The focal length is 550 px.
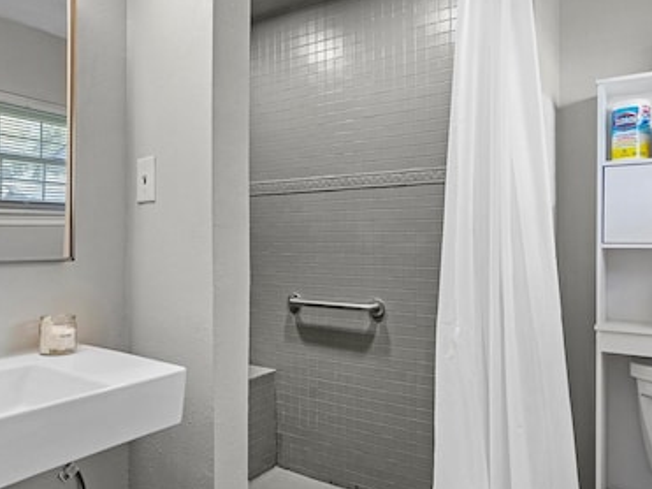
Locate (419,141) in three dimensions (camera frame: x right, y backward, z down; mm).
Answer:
(391, -2398, -439)

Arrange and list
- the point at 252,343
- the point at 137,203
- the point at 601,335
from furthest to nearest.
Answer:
1. the point at 252,343
2. the point at 601,335
3. the point at 137,203

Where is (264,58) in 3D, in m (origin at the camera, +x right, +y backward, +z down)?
(-0.33, -2.88, -0.97)

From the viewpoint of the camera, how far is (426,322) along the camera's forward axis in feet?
7.79

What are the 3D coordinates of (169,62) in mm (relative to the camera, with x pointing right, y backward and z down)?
(-406, -1405, -469)

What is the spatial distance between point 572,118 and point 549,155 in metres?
0.38

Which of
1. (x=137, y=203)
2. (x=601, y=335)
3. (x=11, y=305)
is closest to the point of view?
(x=11, y=305)

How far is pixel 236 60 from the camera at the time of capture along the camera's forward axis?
54.2 inches

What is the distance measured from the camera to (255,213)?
291 cm

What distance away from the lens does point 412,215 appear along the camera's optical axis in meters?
2.41

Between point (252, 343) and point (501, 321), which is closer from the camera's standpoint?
point (501, 321)

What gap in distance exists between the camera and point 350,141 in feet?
8.48

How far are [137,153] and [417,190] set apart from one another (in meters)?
1.28

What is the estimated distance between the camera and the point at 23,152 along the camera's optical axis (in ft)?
4.18

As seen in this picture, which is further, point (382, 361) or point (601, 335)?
point (382, 361)

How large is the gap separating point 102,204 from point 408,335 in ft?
4.71

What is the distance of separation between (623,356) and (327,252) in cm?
126

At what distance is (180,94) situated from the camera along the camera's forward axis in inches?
54.2

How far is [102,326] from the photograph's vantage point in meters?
1.47

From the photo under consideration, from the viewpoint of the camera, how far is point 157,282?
1.44 m

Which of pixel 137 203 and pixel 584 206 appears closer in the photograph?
pixel 137 203

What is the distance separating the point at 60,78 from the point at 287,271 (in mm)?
1609

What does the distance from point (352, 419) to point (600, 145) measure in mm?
1524
